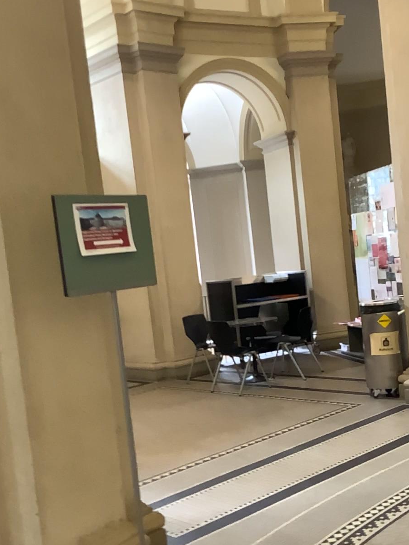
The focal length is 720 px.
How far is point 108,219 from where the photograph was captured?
9.92 ft

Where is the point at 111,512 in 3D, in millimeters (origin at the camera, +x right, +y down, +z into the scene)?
(-420, 1088, 3226)

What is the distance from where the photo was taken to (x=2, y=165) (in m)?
3.02

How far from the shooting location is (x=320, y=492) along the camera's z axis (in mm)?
4303

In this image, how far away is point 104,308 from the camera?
335 centimetres

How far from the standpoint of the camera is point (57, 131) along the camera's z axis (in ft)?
10.9

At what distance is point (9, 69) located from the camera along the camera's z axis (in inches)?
122

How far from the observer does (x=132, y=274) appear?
10.2ft

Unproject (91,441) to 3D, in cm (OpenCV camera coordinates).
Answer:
(-51, 76, 325)

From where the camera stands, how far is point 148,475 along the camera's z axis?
16.2ft

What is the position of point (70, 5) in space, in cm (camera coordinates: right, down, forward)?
(-66, -132, 368)

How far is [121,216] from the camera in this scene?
307 centimetres
